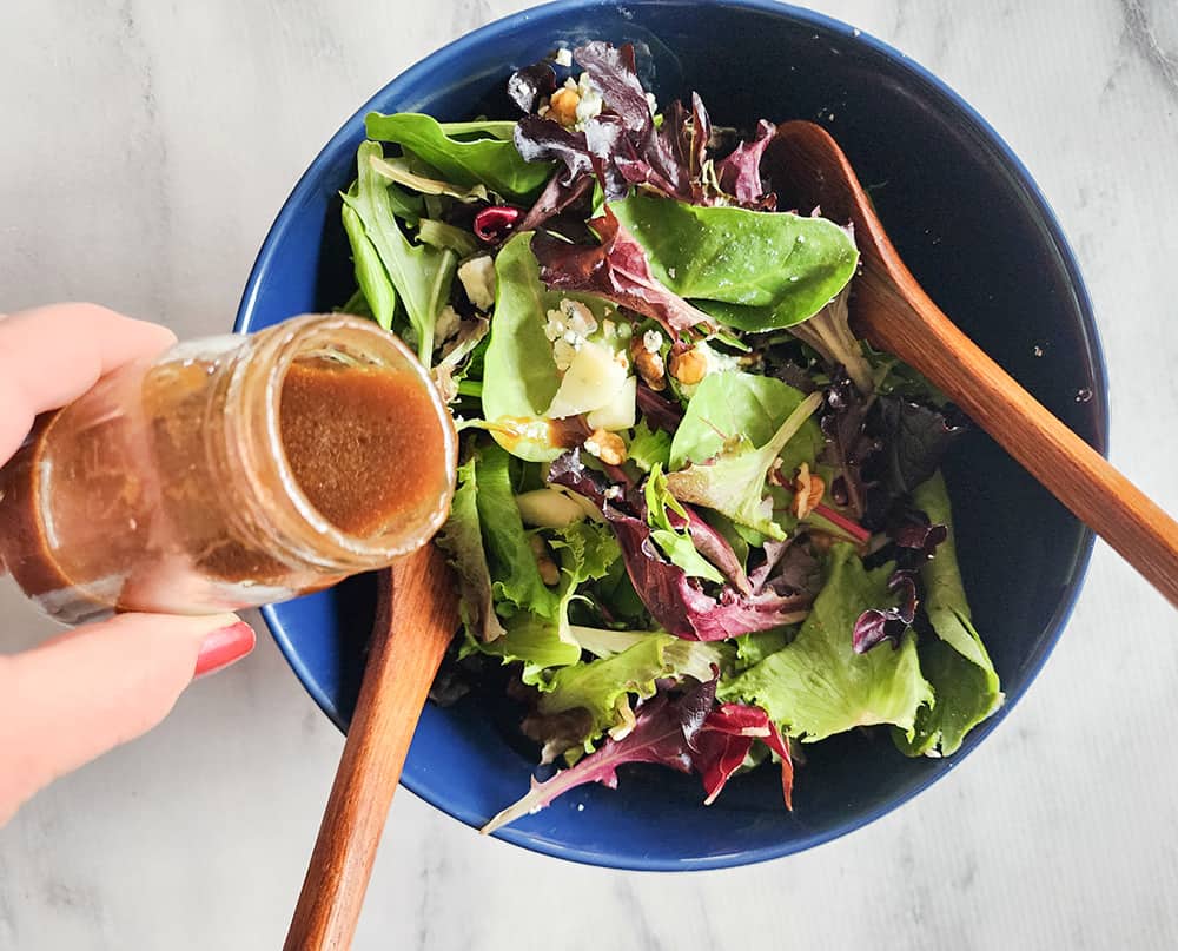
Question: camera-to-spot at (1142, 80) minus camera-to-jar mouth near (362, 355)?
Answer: roughly 17.2 cm

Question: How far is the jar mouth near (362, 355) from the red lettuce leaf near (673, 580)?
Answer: roughly 13.1 cm

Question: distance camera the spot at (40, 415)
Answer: roughly 49.7 cm

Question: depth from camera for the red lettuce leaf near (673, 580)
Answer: roughly 52.2 cm

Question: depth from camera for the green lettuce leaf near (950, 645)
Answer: roughly 54.5 cm

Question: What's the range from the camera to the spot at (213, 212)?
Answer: roughly 59.4 cm

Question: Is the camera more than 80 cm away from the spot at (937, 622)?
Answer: no

